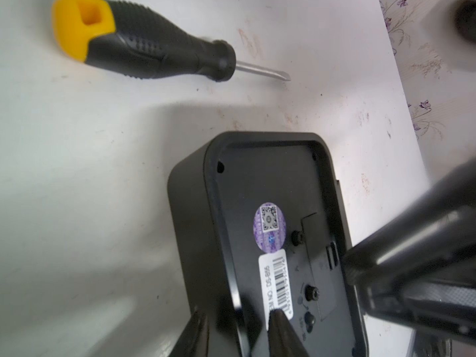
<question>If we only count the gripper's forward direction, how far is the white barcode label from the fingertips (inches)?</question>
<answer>Approx. 0.6 in</answer>
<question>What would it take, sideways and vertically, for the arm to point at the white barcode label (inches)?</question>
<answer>Right 0.7 in, then up 0.2 in</answer>
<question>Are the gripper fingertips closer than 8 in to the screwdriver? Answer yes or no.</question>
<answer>Yes</answer>
